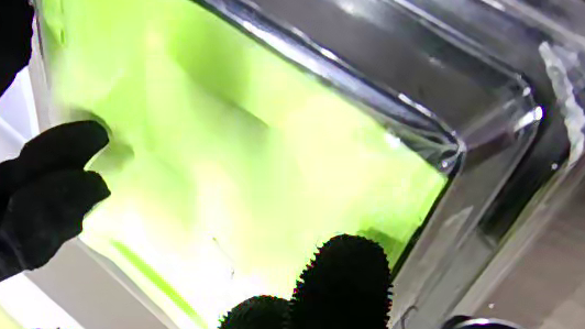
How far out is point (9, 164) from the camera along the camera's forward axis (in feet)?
0.564

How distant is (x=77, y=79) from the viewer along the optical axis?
0.163 meters

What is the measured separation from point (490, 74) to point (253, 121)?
0.045m

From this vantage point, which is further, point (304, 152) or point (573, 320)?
point (573, 320)

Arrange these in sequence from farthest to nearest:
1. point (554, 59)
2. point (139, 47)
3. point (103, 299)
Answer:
1. point (103, 299)
2. point (139, 47)
3. point (554, 59)

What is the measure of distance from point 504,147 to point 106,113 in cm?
10.4

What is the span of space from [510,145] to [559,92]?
0.034 feet

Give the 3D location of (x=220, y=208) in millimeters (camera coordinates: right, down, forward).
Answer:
(-18, 11, 147)

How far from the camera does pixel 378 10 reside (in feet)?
0.364

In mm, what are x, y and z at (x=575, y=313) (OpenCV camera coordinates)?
(74, 40, 162)

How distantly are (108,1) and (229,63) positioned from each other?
0.121ft

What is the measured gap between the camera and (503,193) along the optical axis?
112mm

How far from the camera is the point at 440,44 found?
10.6 centimetres

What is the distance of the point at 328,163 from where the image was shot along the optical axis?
0.379 ft

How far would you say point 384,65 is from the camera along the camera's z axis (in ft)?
0.344

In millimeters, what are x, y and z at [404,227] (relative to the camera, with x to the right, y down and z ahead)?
(20, 12, 112)

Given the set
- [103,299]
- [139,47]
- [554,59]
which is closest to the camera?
[554,59]

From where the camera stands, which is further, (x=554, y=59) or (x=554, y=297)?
(x=554, y=297)

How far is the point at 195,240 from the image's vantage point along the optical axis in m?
0.162

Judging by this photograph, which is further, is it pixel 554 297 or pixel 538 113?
pixel 554 297

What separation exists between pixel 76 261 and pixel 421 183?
13.61 inches

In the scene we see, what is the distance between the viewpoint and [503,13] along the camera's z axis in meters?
0.104
